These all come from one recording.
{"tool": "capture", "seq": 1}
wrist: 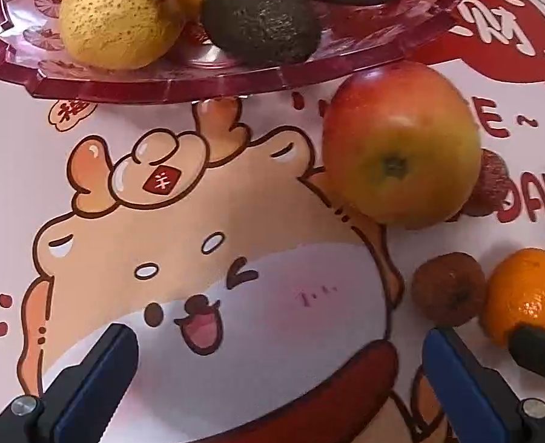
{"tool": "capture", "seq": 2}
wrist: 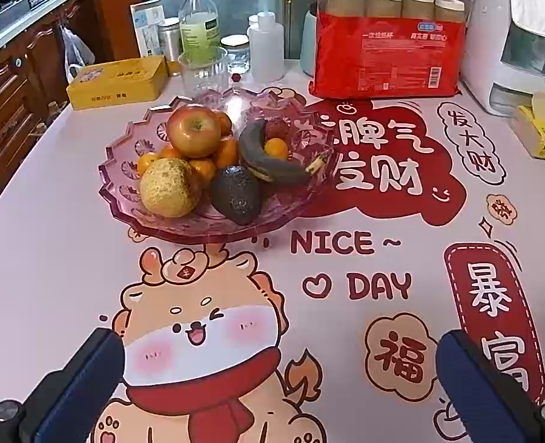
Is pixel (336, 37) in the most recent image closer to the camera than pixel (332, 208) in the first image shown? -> nope
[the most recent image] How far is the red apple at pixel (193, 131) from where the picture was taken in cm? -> roughly 41.7 centimeters
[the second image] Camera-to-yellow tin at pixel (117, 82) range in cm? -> roughly 60.1 centimeters
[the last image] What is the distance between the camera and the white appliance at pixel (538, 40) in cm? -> roughly 46.7 centimeters
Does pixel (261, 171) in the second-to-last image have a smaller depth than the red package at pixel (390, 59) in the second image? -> yep
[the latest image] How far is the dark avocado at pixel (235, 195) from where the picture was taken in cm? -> roughly 39.2 centimeters
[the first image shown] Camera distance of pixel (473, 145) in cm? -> roughly 12.8 centimeters
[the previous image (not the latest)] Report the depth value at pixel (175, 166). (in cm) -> roughly 18.1 centimeters
